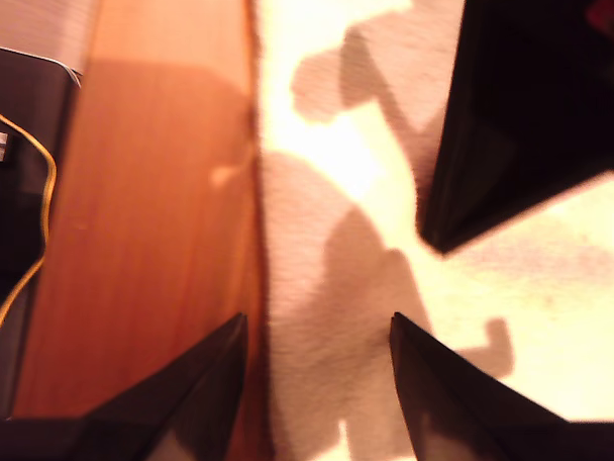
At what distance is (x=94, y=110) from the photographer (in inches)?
4.90

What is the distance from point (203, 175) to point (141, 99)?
0.026 meters

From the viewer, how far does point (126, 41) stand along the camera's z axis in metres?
0.128

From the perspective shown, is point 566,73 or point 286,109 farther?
point 286,109

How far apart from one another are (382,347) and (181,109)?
0.306ft

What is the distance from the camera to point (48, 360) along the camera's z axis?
0.119 meters

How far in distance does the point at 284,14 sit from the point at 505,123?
7.7 cm

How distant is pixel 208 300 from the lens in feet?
0.433

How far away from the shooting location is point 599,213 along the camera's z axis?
0.176 metres

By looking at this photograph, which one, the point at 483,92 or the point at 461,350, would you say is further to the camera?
the point at 461,350

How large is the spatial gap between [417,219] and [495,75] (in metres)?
0.065

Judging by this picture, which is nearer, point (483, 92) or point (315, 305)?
point (483, 92)

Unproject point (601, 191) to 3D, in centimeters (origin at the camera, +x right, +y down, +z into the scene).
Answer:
(11.3, -1.5, 17.7)

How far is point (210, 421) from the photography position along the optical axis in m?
0.098

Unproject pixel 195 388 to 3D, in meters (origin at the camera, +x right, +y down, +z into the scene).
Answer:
(-0.022, 0.031, 0.090)

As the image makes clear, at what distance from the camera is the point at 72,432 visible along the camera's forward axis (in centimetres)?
5.6

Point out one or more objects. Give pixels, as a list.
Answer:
- yellow cable (50, 187)

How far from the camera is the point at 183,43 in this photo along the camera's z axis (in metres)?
0.133
